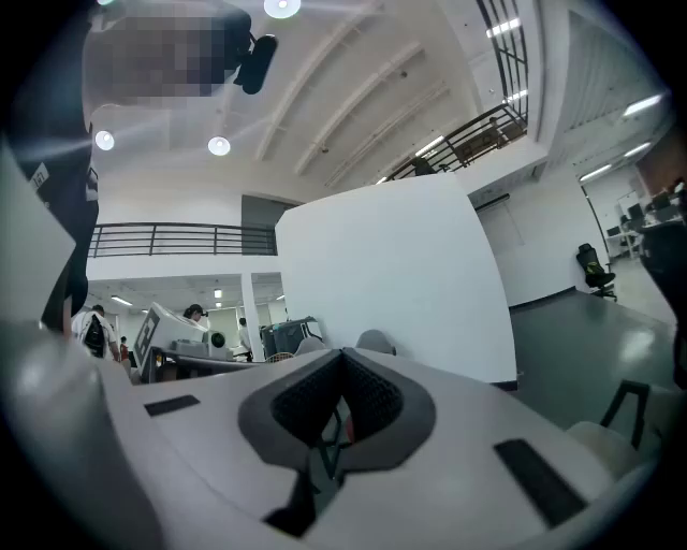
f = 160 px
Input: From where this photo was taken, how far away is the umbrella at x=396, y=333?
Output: no umbrella visible
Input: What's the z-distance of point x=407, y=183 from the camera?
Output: 155cm
